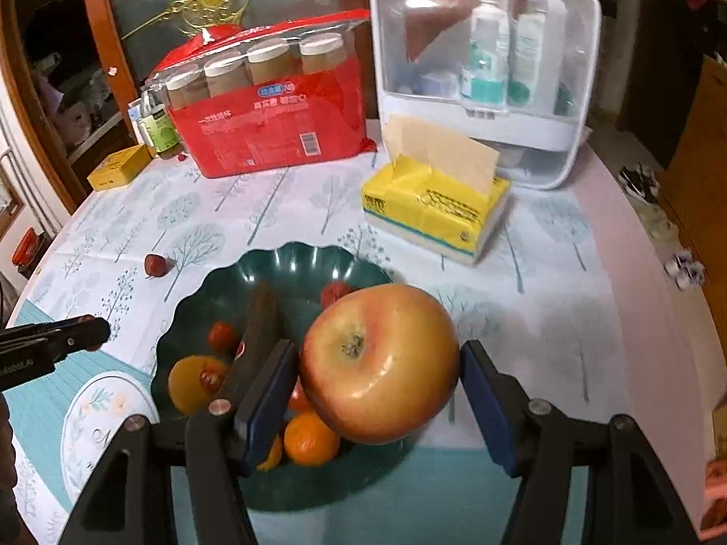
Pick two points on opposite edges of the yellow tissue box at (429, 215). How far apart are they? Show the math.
Physical span ≈ 7.7 cm
Edges: (422, 245), (440, 171)
Apparent span = √((440 - 422)² + (245 - 171)²) = 76 px
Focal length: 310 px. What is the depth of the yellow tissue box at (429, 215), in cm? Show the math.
Depth = focal length × physical span / apparent span = 310 × 7.7 / 76 = 31.4 cm
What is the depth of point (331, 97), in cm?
35.9
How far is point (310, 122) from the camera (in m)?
0.386
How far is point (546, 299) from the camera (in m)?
0.268
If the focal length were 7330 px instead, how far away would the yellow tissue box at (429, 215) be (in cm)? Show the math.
Depth = focal length × physical span / apparent span = 7330 × 7.7 / 76 = 742.6 cm
